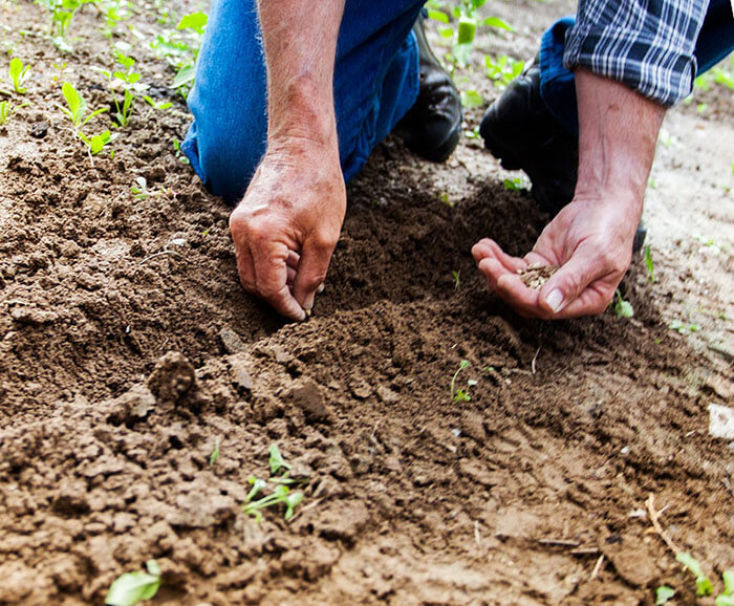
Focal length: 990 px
Q: Taking 40 centimetres as the threshold, is the green sprout at (276, 493) beyond it from the camera? Return JSON.
A: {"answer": true}
Q: How far from the camera would you say the shoe at (536, 144) is in centimeters? Roughly is fine. Return JSON.
A: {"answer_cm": 117}
Q: the depth at the shirt cuff in centimeters? Roughly is fine. Return JSON.
A: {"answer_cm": 95}
Q: Depth of point (505, 457) from the viewer in centimeters? Roughly is fine. Return JSON.
A: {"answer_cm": 80}
Q: Measured from the camera, is point (626, 475) farther than point (84, 518)? Return JSON.
A: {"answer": true}
Q: Estimate the real-world distance between the shirt cuff at (633, 60) and the shoe at (536, 144). Give it in centimeters. Roughly is fine. Return JSON.
A: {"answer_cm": 23}
